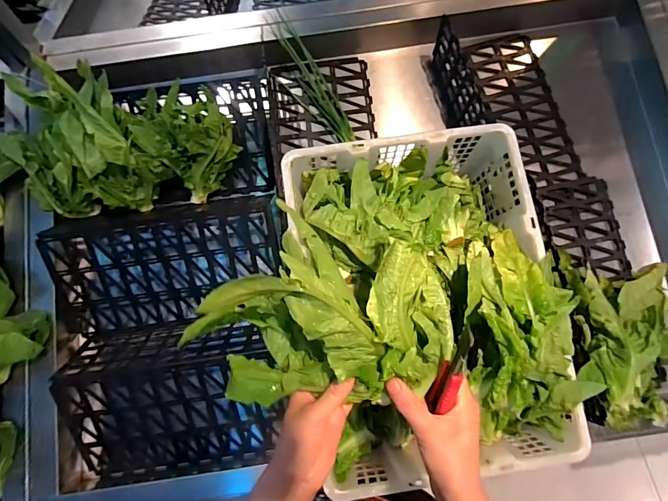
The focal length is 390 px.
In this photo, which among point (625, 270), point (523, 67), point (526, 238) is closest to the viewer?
point (526, 238)

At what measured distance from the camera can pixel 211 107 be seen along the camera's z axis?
614 millimetres

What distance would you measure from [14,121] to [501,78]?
91.4 centimetres

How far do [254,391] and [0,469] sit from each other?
1.717ft

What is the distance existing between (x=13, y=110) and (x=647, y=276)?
1.147 metres

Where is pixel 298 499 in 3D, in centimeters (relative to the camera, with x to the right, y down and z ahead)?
(-3.3, 22.9, 35.6)

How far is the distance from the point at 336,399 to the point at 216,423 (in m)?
0.367

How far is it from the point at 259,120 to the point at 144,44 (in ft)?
0.905

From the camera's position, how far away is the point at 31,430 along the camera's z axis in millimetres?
605

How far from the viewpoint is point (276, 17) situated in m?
0.726

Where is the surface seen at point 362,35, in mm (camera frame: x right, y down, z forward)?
(57, -430, 774)

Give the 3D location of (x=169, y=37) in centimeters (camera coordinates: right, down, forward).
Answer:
(-32.2, -41.6, 75.4)

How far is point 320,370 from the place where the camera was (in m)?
0.371

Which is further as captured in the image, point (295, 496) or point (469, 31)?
point (469, 31)

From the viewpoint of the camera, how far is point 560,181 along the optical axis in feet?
2.324

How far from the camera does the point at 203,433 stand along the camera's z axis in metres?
0.643

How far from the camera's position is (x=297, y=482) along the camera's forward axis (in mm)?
356

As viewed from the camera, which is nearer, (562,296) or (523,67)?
(562,296)

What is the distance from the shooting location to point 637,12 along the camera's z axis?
2.402 feet

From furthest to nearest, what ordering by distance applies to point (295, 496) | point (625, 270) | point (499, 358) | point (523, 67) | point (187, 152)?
point (523, 67) → point (625, 270) → point (187, 152) → point (499, 358) → point (295, 496)

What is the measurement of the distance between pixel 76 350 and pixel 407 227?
58.8cm

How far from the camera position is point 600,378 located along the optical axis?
52.2 cm

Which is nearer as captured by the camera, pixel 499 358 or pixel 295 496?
pixel 295 496
